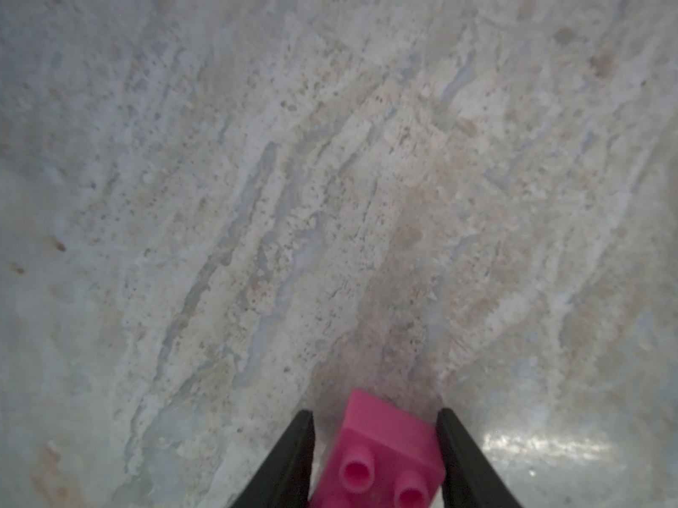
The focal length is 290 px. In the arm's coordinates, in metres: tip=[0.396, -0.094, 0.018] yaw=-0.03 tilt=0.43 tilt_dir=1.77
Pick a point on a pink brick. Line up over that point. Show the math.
Pink brick: pixel (383, 466)
Spot straight below the gripper: (376, 419)
Error right in the picture ≈ 0.004 m
Error up in the picture ≈ -0.002 m
Picture right, in the arm's axes = (cos(yaw), sin(yaw)) = (cos(-0.03), sin(-0.03)) = (1.000, -0.030)
Picture up, in the arm's axes = (-sin(yaw), cos(yaw)) = (0.030, 1.000)
Move = error right · picture right + error up · picture up = 0.004 · (1.000, -0.030) + (-0.002) · (0.030, 1.000) = (0.004, -0.002) m
Target = tip + move = (0.396, -0.094) + (0.004, -0.002) = (0.400, -0.096) m
Length of the move = √(0.004² + (-0.002)²) = 0.004 m
Lined up to begin with (within 0.02 m)? 0.004 < 0.02, so yes
